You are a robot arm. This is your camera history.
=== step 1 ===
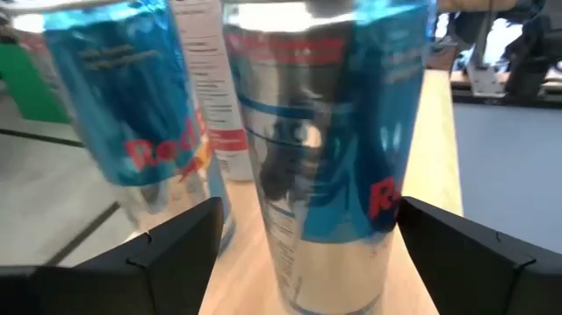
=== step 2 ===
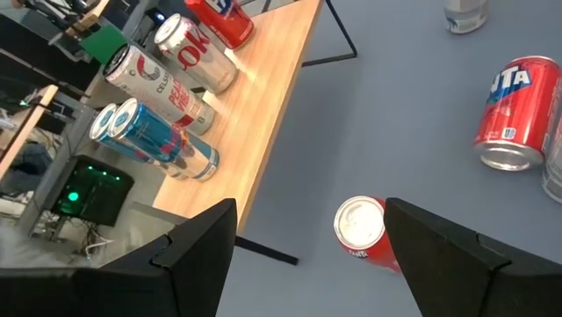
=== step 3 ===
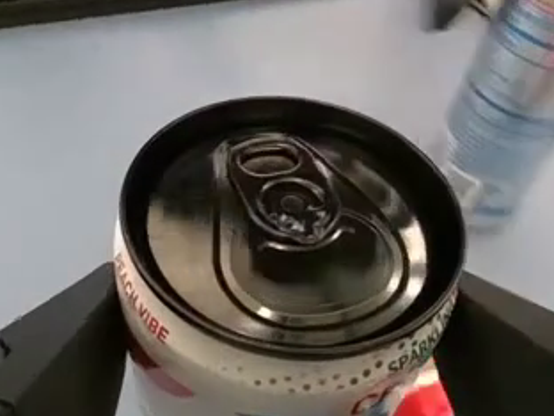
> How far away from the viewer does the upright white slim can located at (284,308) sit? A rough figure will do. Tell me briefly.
82 millimetres or so.
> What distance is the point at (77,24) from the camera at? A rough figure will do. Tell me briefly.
Close to 429 millimetres.
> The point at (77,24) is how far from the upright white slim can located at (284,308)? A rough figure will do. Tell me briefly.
Just about 412 millimetres.
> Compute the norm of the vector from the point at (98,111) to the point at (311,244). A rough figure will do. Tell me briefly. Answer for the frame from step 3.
312 millimetres
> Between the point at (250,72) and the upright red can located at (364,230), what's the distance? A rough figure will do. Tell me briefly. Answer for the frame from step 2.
270 millimetres
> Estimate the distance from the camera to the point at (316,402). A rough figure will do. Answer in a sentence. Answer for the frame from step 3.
The point at (316,402) sits about 81 millimetres away.
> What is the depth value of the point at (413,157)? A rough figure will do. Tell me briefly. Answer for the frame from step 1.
Close to 220 millimetres.
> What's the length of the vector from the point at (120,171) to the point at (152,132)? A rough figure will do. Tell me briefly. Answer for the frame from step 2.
1942 millimetres
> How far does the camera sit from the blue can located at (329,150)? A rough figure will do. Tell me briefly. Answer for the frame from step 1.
Looks like 71 millimetres.
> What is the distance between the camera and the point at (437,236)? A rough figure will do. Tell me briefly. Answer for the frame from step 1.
Approximately 82 millimetres.
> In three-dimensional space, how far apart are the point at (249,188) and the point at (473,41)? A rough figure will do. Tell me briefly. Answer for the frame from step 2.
About 404 millimetres.
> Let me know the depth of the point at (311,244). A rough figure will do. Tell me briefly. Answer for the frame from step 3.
88 millimetres or so.
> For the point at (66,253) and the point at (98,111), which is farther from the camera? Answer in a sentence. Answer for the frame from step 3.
My answer is the point at (98,111).
